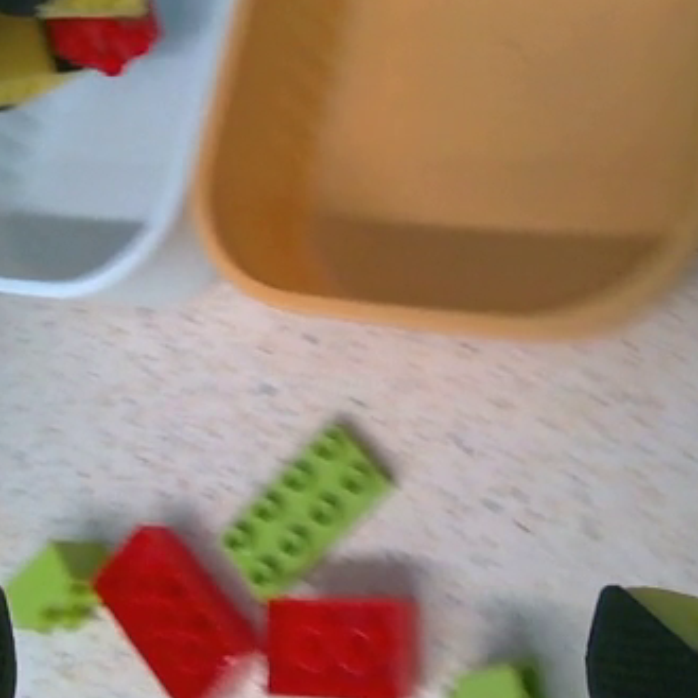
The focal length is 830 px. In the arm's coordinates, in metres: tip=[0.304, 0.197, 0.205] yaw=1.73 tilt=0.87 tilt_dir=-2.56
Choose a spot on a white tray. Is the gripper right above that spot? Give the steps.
White tray: at (32, 240)
Going straight down, the gripper lands at: (575, 603)
Gap right in the picture ≈ -0.232 m
Gap up in the picture ≈ 0.168 m
Picture right, in the arm's axes = (cos(yaw), sin(yaw)) = (cos(1.73), sin(1.73)) = (-0.159, 0.987)
Picture up, in the arm's axes = (-sin(yaw), cos(yaw)) = (-0.987, -0.159)
Move = gap right × picture right + gap up × picture up = -0.232 × (-0.159, 0.987) + 0.168 × (-0.987, -0.159) = (-0.129, -0.256) m
Goal = tip + move = (0.304, 0.197) + (-0.129, -0.256) = (0.175, -0.059) m
Distance to move = √((-0.129)² + (-0.256)²) = 0.287 m
Lined up (within 0.02 m)? 0.287 ≥ 0.02, so no
